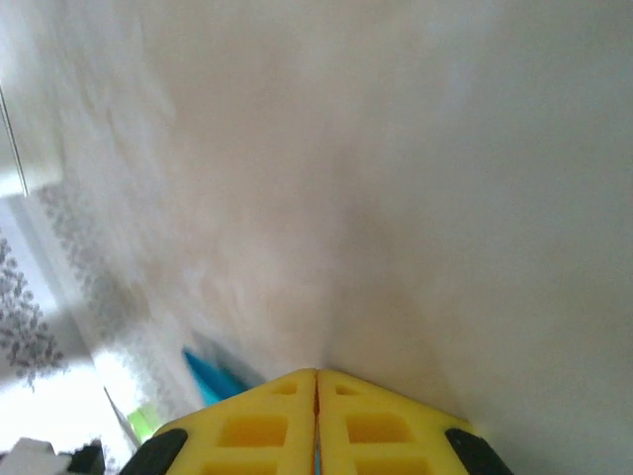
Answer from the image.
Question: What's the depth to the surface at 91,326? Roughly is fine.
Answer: About 0.48 meters

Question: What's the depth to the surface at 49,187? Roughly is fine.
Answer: About 0.31 meters

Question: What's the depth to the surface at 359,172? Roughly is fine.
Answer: About 0.06 meters

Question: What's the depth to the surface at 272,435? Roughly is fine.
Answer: About 0.07 meters

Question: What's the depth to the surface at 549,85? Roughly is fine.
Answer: About 0.04 meters

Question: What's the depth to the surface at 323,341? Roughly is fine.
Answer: About 0.09 meters

